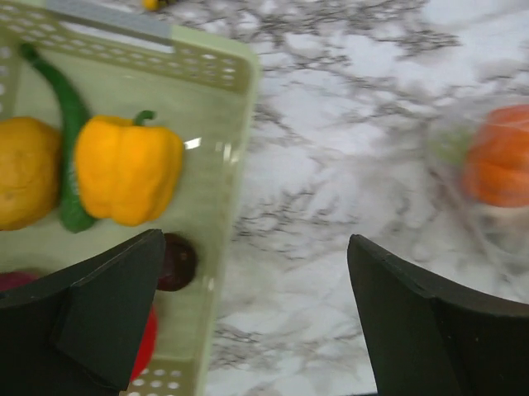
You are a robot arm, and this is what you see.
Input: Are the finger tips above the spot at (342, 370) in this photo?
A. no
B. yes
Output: B
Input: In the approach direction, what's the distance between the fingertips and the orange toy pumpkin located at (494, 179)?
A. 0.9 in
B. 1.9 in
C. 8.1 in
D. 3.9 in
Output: D
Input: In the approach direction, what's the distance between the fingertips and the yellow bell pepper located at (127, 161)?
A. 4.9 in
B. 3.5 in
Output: B
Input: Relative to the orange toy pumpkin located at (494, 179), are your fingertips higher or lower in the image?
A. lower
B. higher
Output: A
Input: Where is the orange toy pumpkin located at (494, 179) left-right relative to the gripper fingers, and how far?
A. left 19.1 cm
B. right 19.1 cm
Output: B
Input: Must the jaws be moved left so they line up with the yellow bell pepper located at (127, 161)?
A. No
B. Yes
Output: B
